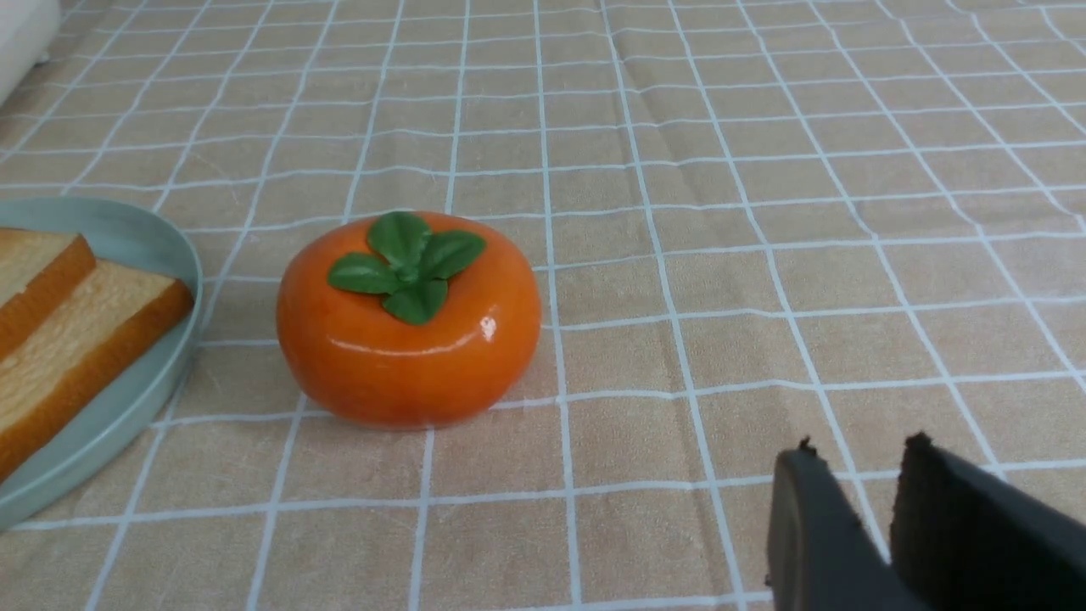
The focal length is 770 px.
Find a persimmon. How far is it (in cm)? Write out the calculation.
Location: (407, 327)
Edge pixels: (277, 319), (540, 319)
Size in the image = 540 - 277 = 263 px
Physical size ~ 8.7 cm
Distance = focal length * physical size / size in the image = 770 * 8.7 / 263 = 25.5 cm
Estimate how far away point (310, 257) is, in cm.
26.0
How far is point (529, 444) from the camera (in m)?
0.27
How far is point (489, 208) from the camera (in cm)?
37.5
